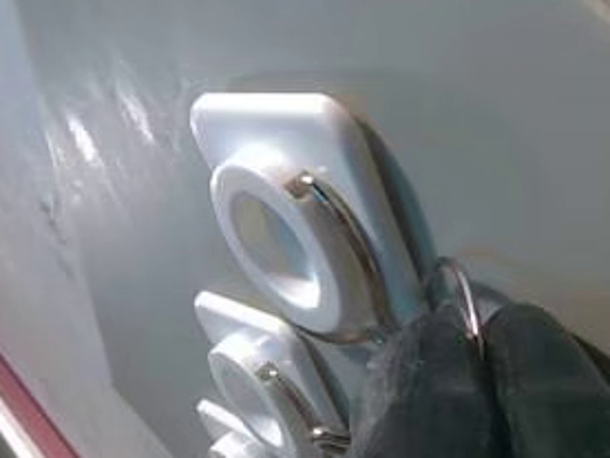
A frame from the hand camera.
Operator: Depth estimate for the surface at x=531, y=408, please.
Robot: That's 7.3 centimetres.
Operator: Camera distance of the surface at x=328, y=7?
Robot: It's roughly 11.0 centimetres from the lens.
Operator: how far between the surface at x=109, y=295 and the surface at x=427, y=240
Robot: I'd say 20.9 centimetres.
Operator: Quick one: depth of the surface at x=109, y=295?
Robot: 31.1 centimetres or so.
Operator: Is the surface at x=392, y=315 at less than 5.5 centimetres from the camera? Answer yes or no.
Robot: No
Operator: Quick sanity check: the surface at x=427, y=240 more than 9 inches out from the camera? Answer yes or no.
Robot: No
